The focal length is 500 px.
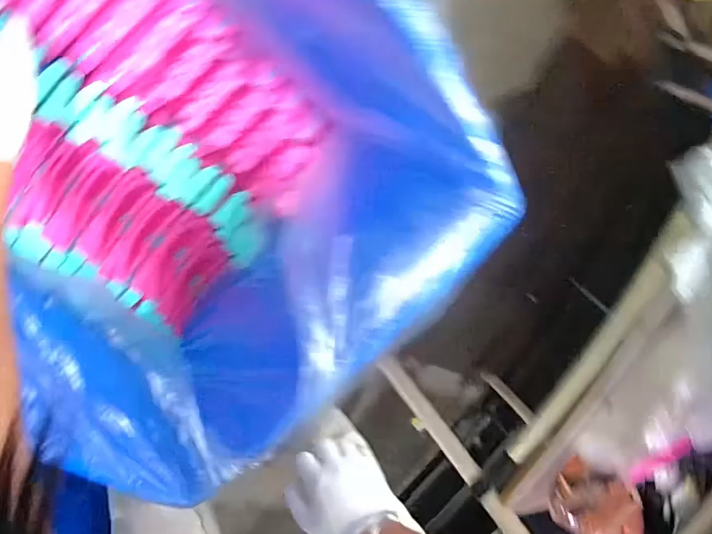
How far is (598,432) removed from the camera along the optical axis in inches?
22.78

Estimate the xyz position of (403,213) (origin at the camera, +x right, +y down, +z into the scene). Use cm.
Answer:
(5.2, -5.9, 54.8)

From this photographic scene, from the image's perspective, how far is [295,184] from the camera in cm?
65.1

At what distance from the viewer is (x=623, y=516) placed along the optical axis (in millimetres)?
582

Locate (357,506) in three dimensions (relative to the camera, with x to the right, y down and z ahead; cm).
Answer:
(0.7, 24.4, 47.4)

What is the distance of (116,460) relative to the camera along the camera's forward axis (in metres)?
0.470

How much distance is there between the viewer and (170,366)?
55.3cm

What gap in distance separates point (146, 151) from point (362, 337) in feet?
1.136

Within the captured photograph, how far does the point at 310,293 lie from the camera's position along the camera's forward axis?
0.531m

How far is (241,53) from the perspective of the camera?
577 mm

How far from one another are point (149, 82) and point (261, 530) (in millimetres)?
1224

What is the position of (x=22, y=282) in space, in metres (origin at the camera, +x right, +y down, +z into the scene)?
(-0.416, 0.011, 0.530)

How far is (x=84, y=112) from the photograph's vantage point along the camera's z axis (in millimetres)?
504

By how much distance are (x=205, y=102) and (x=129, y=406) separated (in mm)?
377

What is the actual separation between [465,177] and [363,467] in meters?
0.328

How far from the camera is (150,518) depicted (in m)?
0.466
